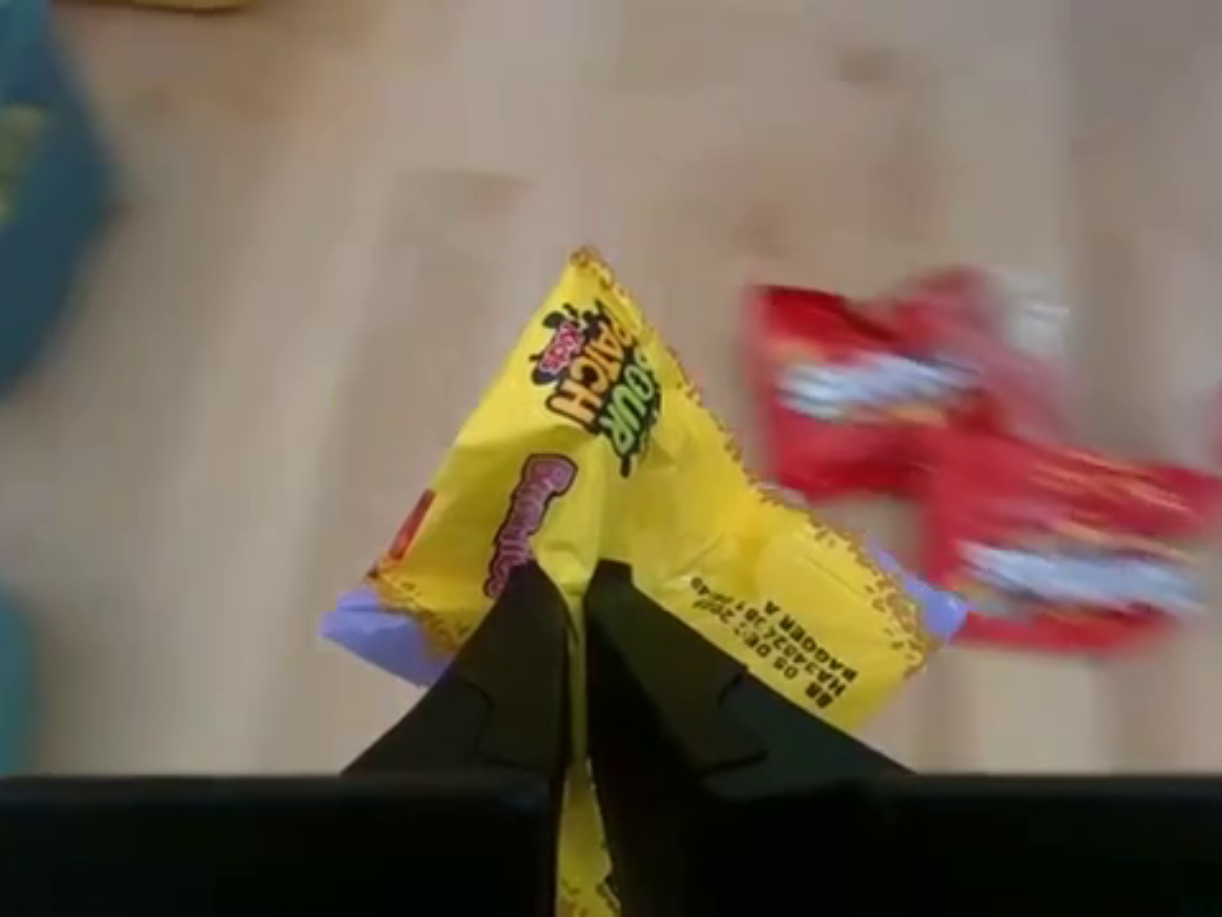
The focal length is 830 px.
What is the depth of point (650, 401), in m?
0.110
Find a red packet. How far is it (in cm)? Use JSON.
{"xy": [1062, 526], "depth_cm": 23.0}
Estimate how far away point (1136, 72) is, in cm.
30.7
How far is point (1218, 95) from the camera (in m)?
0.301
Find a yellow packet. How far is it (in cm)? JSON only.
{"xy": [591, 472], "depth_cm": 10.4}
